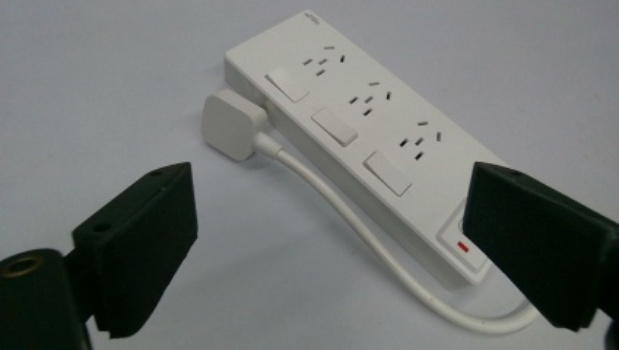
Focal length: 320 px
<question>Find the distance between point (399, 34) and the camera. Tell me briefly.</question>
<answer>From where the picture was taken, point (399, 34) is about 29 cm away.</answer>
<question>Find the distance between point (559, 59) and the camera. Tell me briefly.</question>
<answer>From where the picture was taken, point (559, 59) is about 31 cm away.</answer>
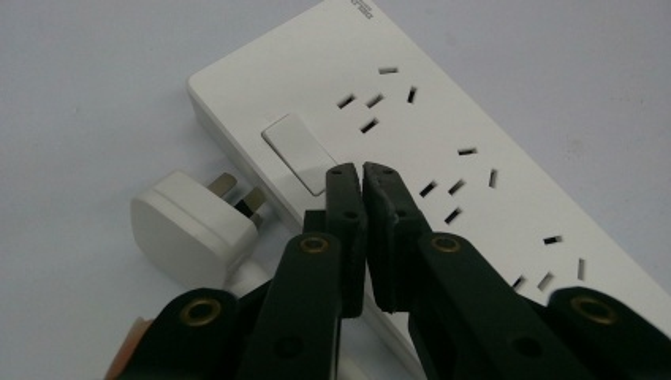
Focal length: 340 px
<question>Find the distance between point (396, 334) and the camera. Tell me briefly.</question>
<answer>From where the picture was taken, point (396, 334) is about 9 cm away.</answer>
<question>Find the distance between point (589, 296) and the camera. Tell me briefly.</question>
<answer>From where the picture was taken, point (589, 296) is about 6 cm away.</answer>
